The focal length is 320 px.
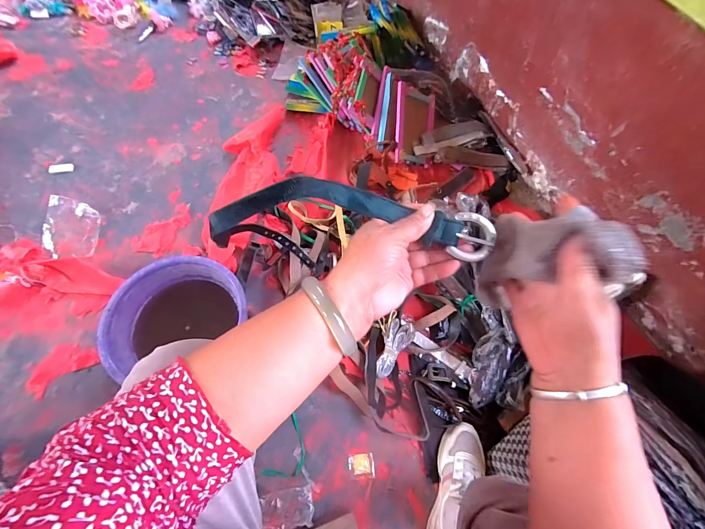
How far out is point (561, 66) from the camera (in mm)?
837

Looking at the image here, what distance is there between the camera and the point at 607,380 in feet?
0.81

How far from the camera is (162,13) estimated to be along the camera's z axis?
1247 mm

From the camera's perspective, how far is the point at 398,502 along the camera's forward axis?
2.218 feet

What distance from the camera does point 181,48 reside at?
1203 millimetres

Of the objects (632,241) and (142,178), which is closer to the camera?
(632,241)

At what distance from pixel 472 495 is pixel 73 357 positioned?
0.89 meters

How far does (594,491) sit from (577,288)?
14.4 centimetres

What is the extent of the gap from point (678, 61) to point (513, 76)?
0.42 metres

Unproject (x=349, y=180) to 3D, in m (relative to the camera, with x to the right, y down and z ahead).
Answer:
(-0.008, -0.254, 0.986)

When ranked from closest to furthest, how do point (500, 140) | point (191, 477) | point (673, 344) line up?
point (191, 477) → point (673, 344) → point (500, 140)

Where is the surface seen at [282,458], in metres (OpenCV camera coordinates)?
(-0.151, 0.421, 0.700)

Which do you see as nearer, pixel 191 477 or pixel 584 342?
pixel 191 477

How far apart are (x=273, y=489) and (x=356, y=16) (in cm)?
149.8

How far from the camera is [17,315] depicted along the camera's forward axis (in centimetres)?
79.1

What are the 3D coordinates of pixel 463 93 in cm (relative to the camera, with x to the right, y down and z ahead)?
(40.1, -61.8, 117.1)

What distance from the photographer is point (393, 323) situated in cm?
77.9

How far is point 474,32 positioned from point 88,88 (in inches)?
51.39

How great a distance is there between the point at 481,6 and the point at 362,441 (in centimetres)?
128.6

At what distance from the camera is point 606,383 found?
244 millimetres

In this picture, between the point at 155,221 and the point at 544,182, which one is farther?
the point at 544,182

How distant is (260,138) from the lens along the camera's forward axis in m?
0.99

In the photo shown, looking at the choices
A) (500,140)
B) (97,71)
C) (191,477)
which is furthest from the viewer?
(97,71)
